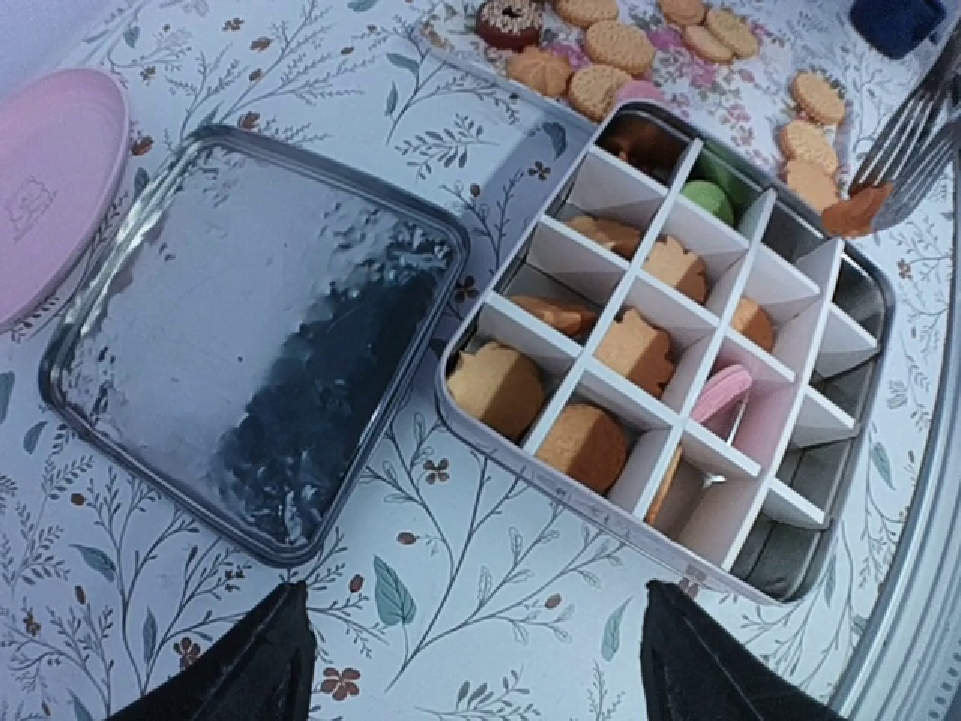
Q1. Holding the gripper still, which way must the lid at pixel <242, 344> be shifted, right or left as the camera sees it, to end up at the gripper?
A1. right

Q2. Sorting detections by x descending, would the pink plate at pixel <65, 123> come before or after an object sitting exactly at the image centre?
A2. after

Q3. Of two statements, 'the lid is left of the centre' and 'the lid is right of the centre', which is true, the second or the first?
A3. the first

